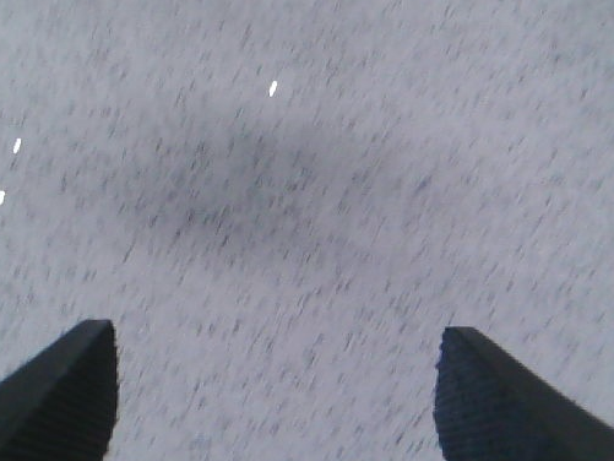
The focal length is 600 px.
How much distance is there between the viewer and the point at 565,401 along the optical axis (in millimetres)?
90

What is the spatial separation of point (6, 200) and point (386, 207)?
0.622 ft

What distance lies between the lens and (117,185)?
300mm

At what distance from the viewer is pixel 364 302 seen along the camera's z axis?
0.293 m

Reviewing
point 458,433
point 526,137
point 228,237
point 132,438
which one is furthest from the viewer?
point 526,137

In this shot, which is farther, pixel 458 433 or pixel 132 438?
pixel 132 438

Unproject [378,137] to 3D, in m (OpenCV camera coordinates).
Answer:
(0.037, -0.048, 0.315)

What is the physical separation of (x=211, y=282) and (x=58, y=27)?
16.3 cm

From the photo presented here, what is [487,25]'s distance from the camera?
1.099ft

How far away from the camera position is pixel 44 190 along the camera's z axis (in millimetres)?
298

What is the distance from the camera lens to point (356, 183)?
12.13 inches

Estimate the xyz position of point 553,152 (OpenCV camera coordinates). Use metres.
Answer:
(0.126, -0.040, 0.318)

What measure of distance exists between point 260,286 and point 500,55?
0.179 meters

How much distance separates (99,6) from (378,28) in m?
0.152

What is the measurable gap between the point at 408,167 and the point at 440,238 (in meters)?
0.040

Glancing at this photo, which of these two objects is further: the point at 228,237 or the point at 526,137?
the point at 526,137

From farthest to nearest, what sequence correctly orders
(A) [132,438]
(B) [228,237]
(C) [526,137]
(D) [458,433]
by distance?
(C) [526,137]
(B) [228,237]
(A) [132,438]
(D) [458,433]

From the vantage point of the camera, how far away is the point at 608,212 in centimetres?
31.2

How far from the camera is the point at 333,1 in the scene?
0.333 meters

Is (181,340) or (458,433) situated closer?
(458,433)

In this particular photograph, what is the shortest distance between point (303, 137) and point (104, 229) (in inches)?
4.35

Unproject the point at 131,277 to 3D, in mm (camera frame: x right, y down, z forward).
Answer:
(-85, 23, 289)

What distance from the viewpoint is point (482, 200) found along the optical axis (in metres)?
0.310
